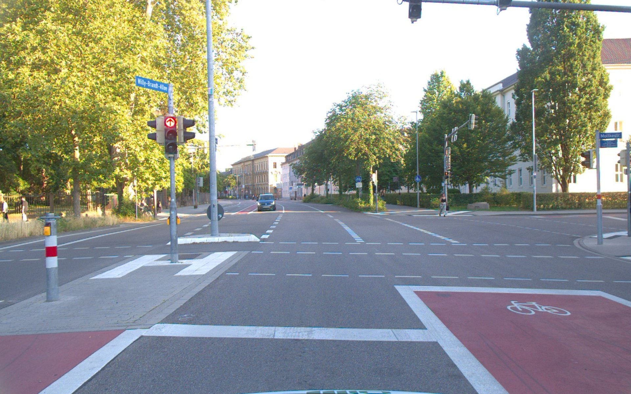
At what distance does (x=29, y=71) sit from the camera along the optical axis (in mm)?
26464

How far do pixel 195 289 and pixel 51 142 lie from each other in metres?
24.2

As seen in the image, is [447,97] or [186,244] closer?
[186,244]

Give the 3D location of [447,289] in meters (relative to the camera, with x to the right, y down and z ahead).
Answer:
(2.08, 1.49, 8.70)

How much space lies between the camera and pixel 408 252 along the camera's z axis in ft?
46.5

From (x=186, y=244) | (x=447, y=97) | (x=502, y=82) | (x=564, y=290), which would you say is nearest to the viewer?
(x=564, y=290)

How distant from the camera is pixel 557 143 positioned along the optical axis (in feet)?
135

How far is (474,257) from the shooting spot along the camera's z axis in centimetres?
1337

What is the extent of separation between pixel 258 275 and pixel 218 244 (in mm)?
7574

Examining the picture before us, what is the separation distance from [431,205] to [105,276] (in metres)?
38.9

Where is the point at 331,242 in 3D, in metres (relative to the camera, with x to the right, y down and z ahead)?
(0.36, 1.51, 17.36)

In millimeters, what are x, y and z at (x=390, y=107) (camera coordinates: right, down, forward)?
(5917, -6899, 44706)

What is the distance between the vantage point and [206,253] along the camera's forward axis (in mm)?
13844

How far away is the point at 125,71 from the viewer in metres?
29.5

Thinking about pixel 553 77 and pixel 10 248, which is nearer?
pixel 10 248

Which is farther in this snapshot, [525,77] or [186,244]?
[525,77]

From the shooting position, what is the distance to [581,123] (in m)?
40.6

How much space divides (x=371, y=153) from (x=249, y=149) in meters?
10.3

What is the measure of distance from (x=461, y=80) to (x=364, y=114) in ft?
41.2

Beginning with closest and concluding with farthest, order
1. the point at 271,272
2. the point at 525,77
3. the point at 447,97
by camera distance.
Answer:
the point at 271,272, the point at 525,77, the point at 447,97

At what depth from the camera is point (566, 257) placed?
13.7 m

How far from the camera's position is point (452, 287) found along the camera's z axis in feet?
29.1

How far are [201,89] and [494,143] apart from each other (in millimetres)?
26267
